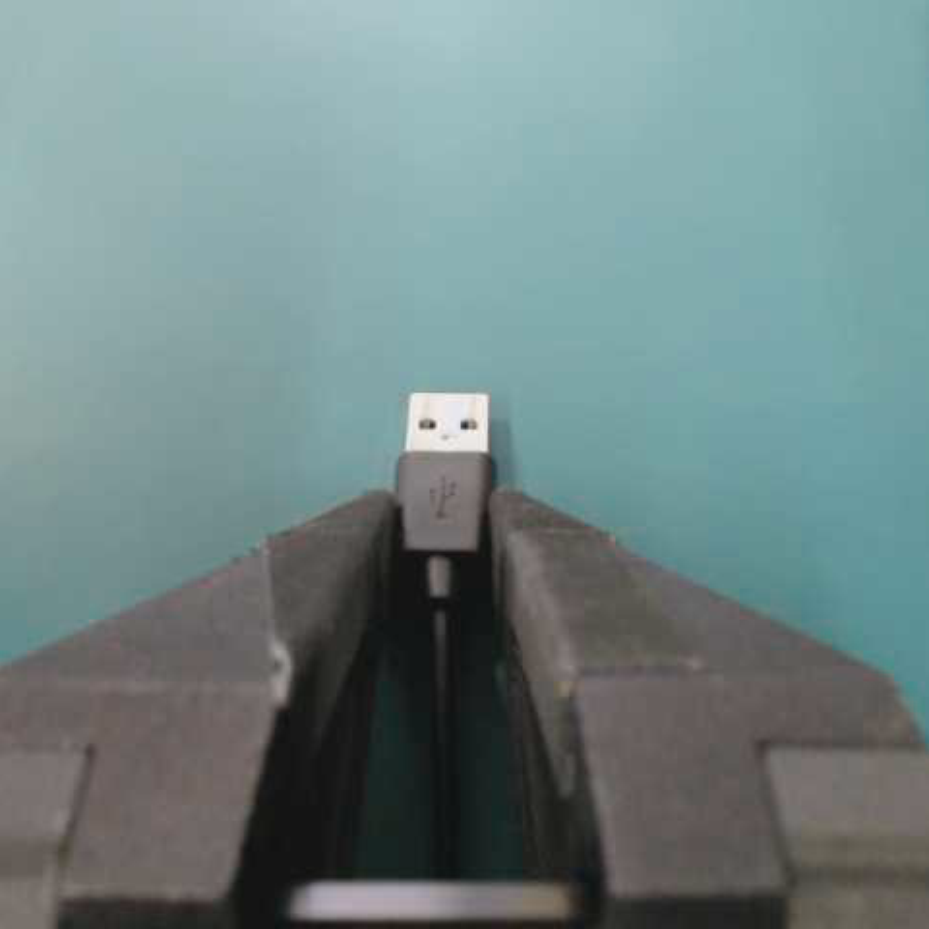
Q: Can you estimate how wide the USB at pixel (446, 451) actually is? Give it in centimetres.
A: Approximately 1.2 cm.
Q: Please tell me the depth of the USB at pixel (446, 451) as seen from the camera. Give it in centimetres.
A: Approximately 17.2 cm.
